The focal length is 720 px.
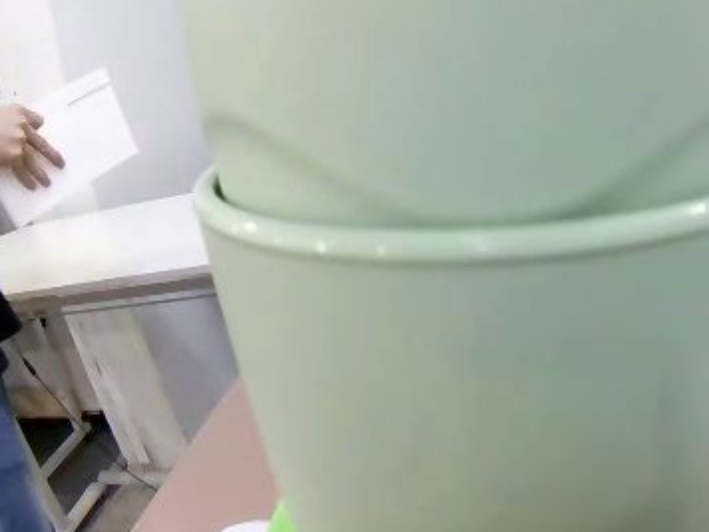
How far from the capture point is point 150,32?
7.440ft

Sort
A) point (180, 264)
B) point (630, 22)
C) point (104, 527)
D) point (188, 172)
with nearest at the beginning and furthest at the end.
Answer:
point (630, 22), point (180, 264), point (104, 527), point (188, 172)

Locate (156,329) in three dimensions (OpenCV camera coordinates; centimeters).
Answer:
(-61.8, 19.8, 219.0)

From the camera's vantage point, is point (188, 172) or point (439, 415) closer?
point (439, 415)

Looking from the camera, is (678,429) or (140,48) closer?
(678,429)

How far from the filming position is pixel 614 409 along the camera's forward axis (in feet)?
0.227

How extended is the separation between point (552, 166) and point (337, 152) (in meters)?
0.020

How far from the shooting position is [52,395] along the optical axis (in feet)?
8.449

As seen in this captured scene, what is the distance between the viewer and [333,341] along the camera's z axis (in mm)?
73

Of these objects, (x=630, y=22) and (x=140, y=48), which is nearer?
(x=630, y=22)

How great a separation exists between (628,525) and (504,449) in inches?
0.79

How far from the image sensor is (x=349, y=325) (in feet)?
0.234

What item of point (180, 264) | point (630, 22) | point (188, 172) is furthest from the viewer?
point (188, 172)

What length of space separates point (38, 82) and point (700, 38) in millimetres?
2082

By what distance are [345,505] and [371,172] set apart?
0.042 metres

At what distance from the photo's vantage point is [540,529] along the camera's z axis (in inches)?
3.02

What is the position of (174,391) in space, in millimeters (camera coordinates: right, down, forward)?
(-577, 395, 2232)

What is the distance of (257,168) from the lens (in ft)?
0.238

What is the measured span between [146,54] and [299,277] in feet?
7.795

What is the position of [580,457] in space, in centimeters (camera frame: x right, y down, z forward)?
(2.3, 2.0, 7.2)

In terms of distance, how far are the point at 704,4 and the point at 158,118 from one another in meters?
2.390

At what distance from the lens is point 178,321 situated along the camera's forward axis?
231.9 centimetres

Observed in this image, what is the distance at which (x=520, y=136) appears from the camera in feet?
0.200
